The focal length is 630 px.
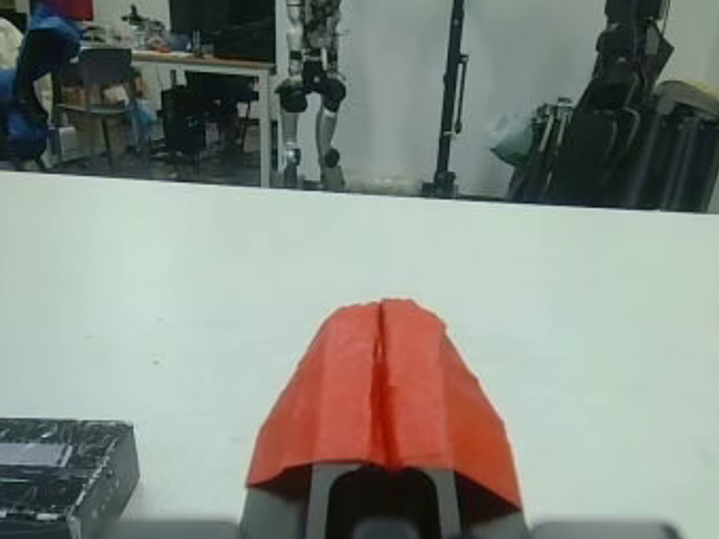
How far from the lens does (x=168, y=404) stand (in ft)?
0.95

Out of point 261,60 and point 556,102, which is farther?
point 261,60

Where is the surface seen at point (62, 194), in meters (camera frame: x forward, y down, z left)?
(0.641, -0.070, 0.287)

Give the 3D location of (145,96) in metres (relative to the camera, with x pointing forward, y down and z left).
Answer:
(3.649, -0.912, 1.153)

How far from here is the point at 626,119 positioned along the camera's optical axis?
1.95 meters

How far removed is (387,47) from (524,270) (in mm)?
2847

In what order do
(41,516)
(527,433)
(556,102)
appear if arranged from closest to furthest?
1. (41,516)
2. (527,433)
3. (556,102)

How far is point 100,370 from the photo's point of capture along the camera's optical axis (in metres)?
0.32

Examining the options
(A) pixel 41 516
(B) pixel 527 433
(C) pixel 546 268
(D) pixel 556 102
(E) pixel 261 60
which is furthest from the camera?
(E) pixel 261 60

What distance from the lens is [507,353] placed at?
0.36 m

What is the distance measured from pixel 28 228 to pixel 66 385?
0.28 m

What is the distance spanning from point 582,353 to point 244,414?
205mm

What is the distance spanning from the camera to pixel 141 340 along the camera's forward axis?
35.1 cm

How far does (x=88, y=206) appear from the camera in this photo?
60.4 centimetres

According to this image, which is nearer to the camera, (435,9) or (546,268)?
(546,268)

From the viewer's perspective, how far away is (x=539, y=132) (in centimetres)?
288.4

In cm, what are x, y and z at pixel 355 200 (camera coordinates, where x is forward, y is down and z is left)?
(70.1, -7.2, 0.4)

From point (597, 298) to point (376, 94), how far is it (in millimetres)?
2906

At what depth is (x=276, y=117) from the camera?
338.3 centimetres

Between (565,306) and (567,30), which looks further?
(567,30)

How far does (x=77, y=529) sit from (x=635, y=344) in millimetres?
334

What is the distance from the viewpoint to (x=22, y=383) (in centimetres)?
30.1

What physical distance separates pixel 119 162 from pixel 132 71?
1.496ft
